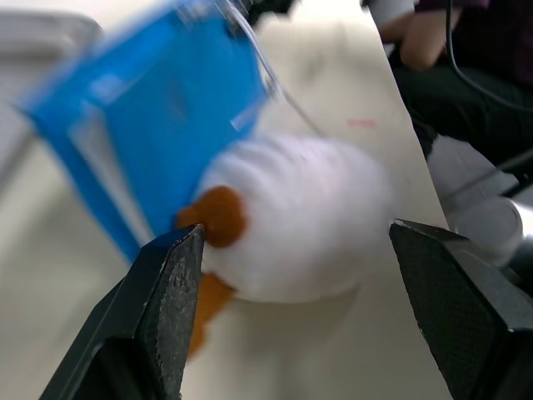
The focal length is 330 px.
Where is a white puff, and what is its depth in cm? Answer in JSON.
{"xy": [317, 196], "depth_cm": 11.1}
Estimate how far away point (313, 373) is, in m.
0.116
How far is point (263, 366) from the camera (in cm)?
11.7
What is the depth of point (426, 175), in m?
0.203
